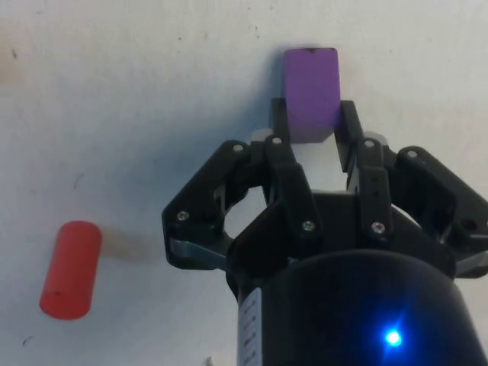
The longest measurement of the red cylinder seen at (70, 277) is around 7 centimeters.
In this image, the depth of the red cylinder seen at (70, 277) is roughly 28 centimeters.
